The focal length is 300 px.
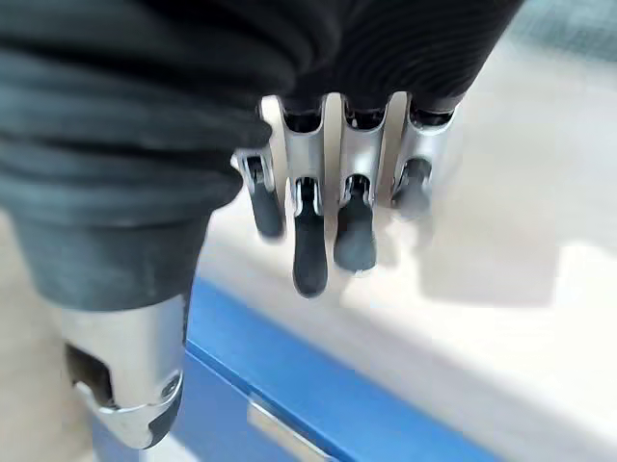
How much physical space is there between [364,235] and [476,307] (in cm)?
5.6

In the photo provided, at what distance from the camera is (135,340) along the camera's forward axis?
0.063m

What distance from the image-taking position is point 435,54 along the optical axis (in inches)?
2.62

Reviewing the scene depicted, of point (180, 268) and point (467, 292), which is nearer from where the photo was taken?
point (180, 268)

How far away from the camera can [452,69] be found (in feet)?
0.234

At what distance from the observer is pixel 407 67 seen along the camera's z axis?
2.88 inches

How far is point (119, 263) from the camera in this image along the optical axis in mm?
52

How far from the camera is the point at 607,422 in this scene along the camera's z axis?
114 millimetres

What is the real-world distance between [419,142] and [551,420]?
12.3 cm

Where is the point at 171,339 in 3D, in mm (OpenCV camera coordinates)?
(-28, 21, 69)

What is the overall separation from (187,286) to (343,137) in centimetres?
8.5

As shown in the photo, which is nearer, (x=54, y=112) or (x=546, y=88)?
(x=54, y=112)

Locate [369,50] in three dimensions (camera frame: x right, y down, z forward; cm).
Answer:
(1.7, -4.3, 6.7)

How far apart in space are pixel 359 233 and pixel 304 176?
33mm

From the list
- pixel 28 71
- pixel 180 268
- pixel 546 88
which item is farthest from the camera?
pixel 546 88

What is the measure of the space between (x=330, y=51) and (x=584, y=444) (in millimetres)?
169

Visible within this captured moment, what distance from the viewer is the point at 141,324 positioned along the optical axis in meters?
0.062

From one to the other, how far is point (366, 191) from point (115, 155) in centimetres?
10.1

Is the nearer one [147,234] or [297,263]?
[147,234]

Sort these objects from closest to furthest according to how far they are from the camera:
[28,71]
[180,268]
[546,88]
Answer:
[28,71] → [180,268] → [546,88]

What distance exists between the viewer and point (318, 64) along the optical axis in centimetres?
6.5

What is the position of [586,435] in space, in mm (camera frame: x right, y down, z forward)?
(115, 75, 117)

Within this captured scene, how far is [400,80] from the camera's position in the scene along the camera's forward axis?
0.261ft
